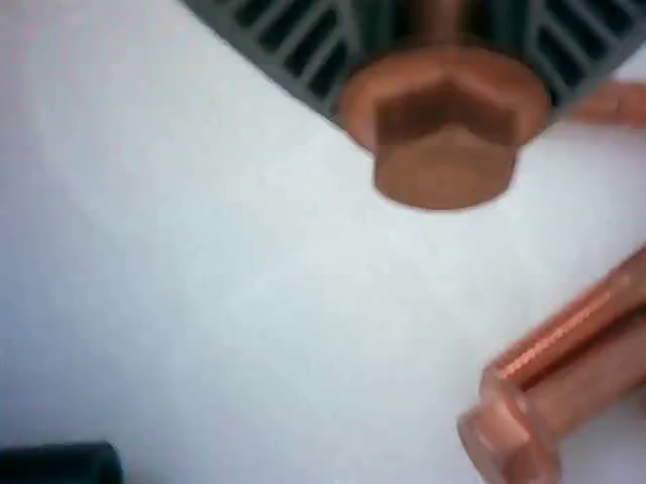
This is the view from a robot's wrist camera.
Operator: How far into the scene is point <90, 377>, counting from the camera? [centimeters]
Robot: Approximately 24.2 cm.
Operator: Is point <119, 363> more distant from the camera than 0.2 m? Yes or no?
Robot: yes
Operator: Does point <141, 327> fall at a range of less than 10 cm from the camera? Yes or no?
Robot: no
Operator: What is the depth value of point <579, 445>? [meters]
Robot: Somewhere near 0.242 m.
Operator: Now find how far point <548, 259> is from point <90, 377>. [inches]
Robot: Looks like 9.3 in.
